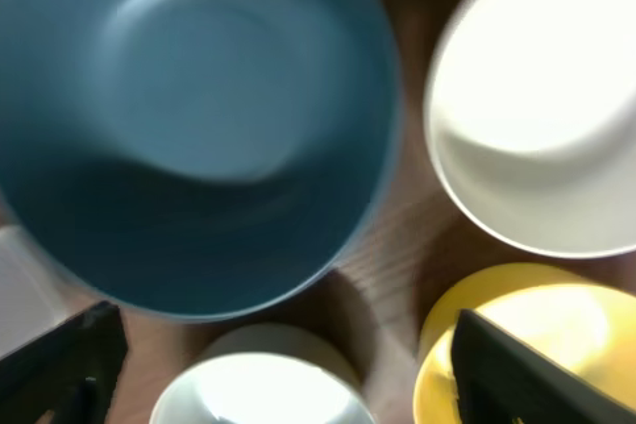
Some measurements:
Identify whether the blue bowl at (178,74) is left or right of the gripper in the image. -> I'd say left.
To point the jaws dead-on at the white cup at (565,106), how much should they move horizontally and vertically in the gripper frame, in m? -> To line the gripper up with the white cup at (565,106) in its own frame, it should move 0.130 metres right and 0.023 metres up.
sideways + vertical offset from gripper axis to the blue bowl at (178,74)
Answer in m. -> To center the blue bowl at (178,74) on the tool axis, the gripper moves 0.052 metres left and 0.033 metres up.
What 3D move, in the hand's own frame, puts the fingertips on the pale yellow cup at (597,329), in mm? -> Move 162 millimetres right, 87 millimetres down and 97 millimetres forward.
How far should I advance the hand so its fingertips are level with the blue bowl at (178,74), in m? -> About 0.144 metres along the axis.
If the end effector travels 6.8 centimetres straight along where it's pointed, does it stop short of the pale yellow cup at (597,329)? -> yes
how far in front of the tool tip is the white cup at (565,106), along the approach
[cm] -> 12.2 centimetres more.
